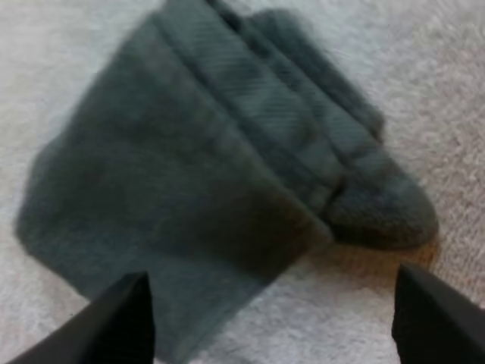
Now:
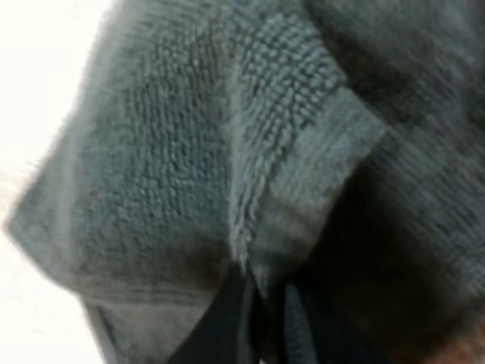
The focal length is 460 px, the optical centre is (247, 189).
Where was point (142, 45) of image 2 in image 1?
out of view
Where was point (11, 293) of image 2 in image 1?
out of view
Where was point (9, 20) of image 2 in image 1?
out of view
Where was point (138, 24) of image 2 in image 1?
out of view
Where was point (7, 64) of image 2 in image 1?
out of view
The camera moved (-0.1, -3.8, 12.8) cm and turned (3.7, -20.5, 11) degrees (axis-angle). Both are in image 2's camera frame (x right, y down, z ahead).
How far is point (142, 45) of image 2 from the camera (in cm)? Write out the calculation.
Same point in image 1: out of view, so can't triangulate
Depth ≈ 15.2 cm
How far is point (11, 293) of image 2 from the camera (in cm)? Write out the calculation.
Same point in image 1: out of view, so can't triangulate
Depth ≈ 27.0 cm
